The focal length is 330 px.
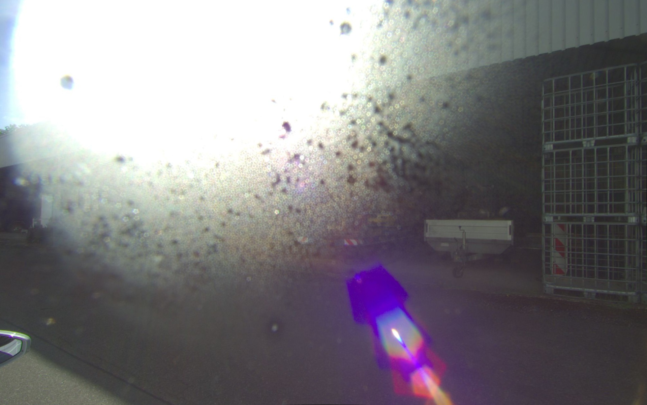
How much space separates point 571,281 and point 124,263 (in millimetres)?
10474

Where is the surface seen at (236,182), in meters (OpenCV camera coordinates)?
(-7.74, -2.27, 29.35)

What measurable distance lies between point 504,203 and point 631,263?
45.2 feet

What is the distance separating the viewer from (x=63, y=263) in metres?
9.37

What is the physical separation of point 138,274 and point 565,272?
9.03 meters

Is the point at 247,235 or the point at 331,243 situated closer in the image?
the point at 331,243

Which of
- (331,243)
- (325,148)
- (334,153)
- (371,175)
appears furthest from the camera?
(371,175)

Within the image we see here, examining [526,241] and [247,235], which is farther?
[526,241]

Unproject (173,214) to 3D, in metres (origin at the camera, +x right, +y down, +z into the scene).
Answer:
(-8.35, 0.31, 18.36)

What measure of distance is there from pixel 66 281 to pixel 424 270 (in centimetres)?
786

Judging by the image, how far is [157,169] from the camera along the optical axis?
26.7 m

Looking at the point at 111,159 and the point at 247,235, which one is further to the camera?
the point at 111,159

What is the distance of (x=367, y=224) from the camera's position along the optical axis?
9040 millimetres

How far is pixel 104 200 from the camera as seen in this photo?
57.4 ft

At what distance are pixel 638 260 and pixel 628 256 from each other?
1.00 meters

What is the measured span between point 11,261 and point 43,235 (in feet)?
17.6

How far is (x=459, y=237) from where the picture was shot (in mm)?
7594

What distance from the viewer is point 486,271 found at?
7689mm

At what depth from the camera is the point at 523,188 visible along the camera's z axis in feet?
58.8

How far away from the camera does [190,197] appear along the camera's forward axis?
2191 cm

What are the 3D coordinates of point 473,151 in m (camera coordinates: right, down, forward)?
(7.80, -2.86, 17.25)

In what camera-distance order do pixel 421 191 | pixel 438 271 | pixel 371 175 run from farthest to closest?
pixel 371 175
pixel 421 191
pixel 438 271

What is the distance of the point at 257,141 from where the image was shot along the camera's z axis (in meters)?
17.7
